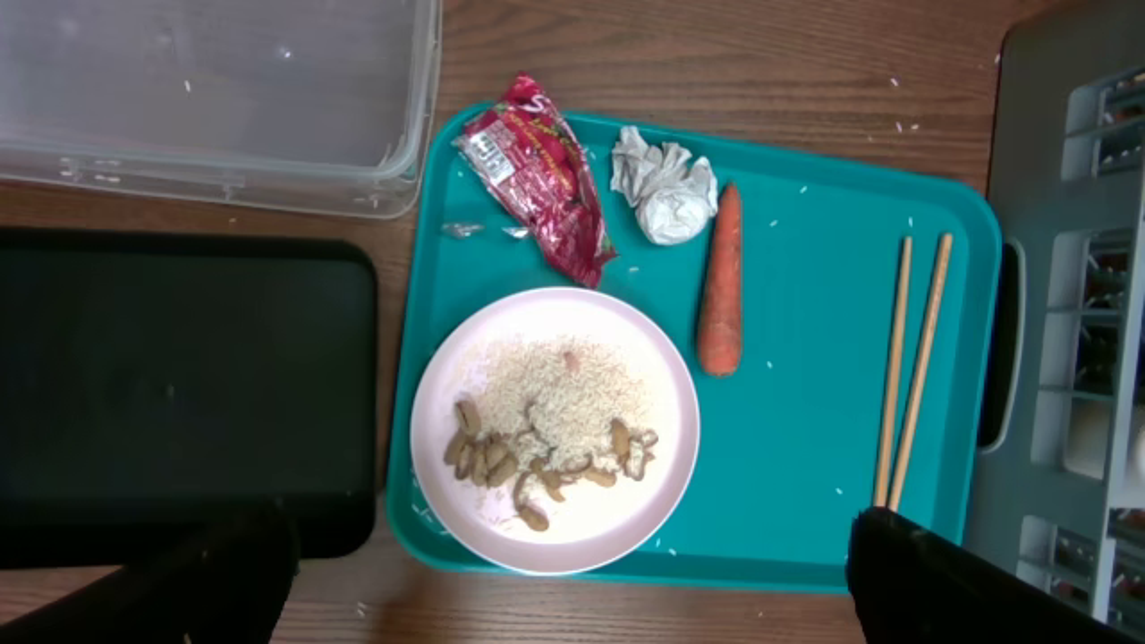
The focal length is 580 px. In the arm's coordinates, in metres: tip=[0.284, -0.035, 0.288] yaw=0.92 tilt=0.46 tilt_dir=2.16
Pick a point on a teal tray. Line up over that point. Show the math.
Teal tray: at (757, 528)
Where the gripper would land: (501, 366)
Gap right in the picture ~ 0.182 m
Gap up in the picture ~ -0.118 m
Picture right, in the arm's axes = (cos(yaw), sin(yaw)) = (cos(0.92), sin(0.92)) = (0.606, 0.796)
Picture up, in the arm's axes = (-sin(yaw), cos(yaw)) = (-0.796, 0.606)
Move = gap right * picture right + gap up * picture up = 0.182 * (0.606, 0.796) + (-0.118) * (-0.796, 0.606) = (0.204, 0.073) m
New position = tip + move = (0.284, -0.035) + (0.204, 0.073) = (0.488, 0.038) m
Distance to move = sqrt(0.204**2 + 0.073**2) = 0.217 m
Lined up before moving (within 0.02 m)? 0.217 >= 0.02, so no
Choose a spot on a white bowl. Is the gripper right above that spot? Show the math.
White bowl: at (605, 519)
Where the gripper would land: (501, 366)
Gap right in the picture ~ 0.069 m
Gap up in the picture ~ -0.104 m
Picture right, in the arm's axes = (cos(yaw), sin(yaw)) = (cos(0.92), sin(0.92)) = (0.606, 0.796)
Picture up, in the arm's axes = (-sin(yaw), cos(yaw)) = (-0.796, 0.606)
Move = gap right * picture right + gap up * picture up = 0.069 * (0.606, 0.796) + (-0.104) * (-0.796, 0.606) = (0.125, -0.008) m
New position = tip + move = (0.284, -0.035) + (0.125, -0.008) = (0.409, -0.043) m
Distance to move = sqrt(0.125**2 + (-0.008)**2) = 0.125 m
Lined up (within 0.02 m)? 0.125 >= 0.02, so no
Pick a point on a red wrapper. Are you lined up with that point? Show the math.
Red wrapper: at (523, 151)
Where the gripper would land: (501, 366)
Gap right in the picture ~ 0.012 m
Gap up in the picture ~ 0.137 m
Picture right, in the arm's axes = (cos(yaw), sin(yaw)) = (cos(0.92), sin(0.92)) = (0.606, 0.796)
Picture up, in the arm's axes = (-sin(yaw), cos(yaw)) = (-0.796, 0.606)
Move = gap right * picture right + gap up * picture up = 0.012 * (0.606, 0.796) + 0.137 * (-0.796, 0.606) = (-0.102, 0.093) m
New position = tip + move = (0.284, -0.035) + (-0.102, 0.093) = (0.182, 0.058) m
Distance to move = sqrt((-0.102)**2 + 0.093**2) = 0.138 m
Lined up (within 0.02 m)? 0.138 >= 0.02, so no
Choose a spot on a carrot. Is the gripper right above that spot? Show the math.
Carrot: at (721, 310)
Where the gripper would land: (501, 366)
Gap right in the picture ~ 0.142 m
Gap up in the picture ~ 0.038 m
Picture right, in the arm's axes = (cos(yaw), sin(yaw)) = (cos(0.92), sin(0.92)) = (0.606, 0.796)
Picture up, in the arm's axes = (-sin(yaw), cos(yaw)) = (-0.796, 0.606)
Move = gap right * picture right + gap up * picture up = 0.142 * (0.606, 0.796) + 0.038 * (-0.796, 0.606) = (0.056, 0.136) m
New position = tip + move = (0.284, -0.035) + (0.056, 0.136) = (0.340, 0.101) m
Distance to move = sqrt(0.056**2 + 0.136**2) = 0.147 m
Lined up (within 0.02 m)? 0.147 >= 0.02, so no
